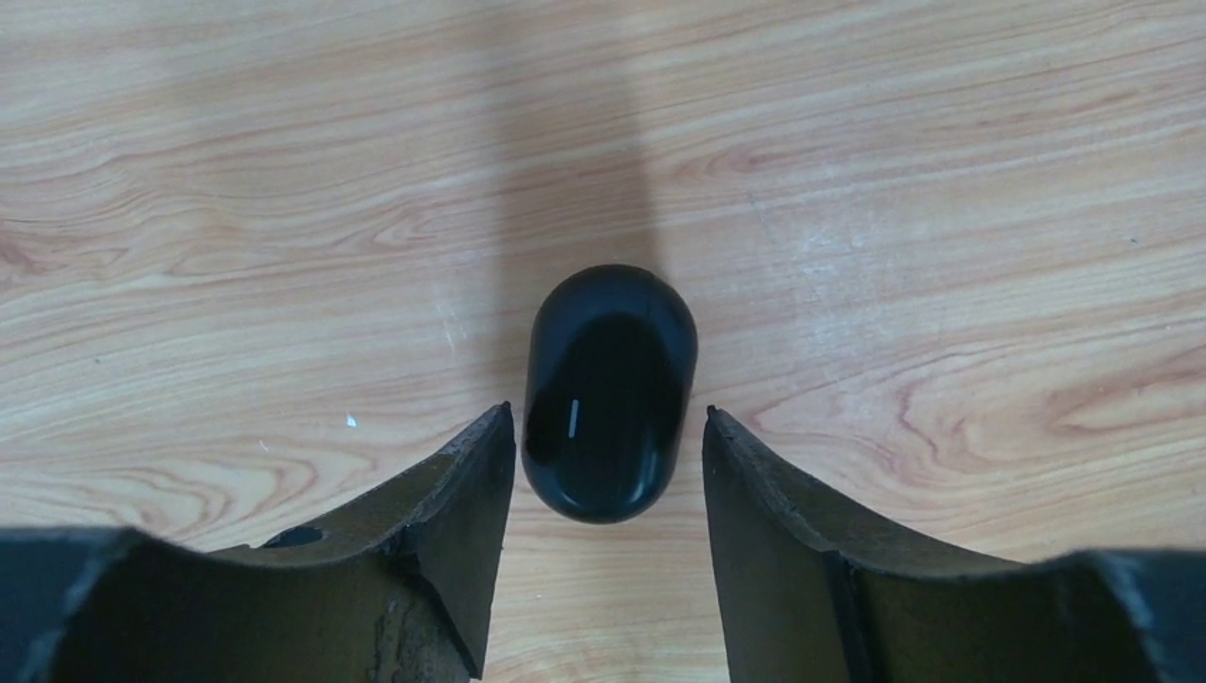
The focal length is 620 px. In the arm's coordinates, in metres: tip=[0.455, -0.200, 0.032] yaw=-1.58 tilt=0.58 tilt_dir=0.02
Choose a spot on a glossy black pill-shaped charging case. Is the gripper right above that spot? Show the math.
Glossy black pill-shaped charging case: at (609, 392)
Going straight down, the gripper lands at: (608, 419)
Offset right in the picture ~ 0.000 m
Offset up in the picture ~ 0.010 m
Picture right, in the arm's axes = (cos(yaw), sin(yaw)) = (cos(-1.58), sin(-1.58)) = (-0.009, -1.000)
Picture up, in the arm's axes = (-sin(yaw), cos(yaw)) = (1.000, -0.009)
Move = offset right * picture right + offset up * picture up = 0.000 * (-0.009, -1.000) + 0.010 * (1.000, -0.009) = (0.010, 0.000) m
Target = tip + move = (0.455, -0.200) + (0.010, 0.000) = (0.465, -0.200) m
Length of the move = sqrt(0.010**2 + 0.000**2) = 0.010 m
Lined up (within 0.02 m)? 0.010 < 0.02, so yes
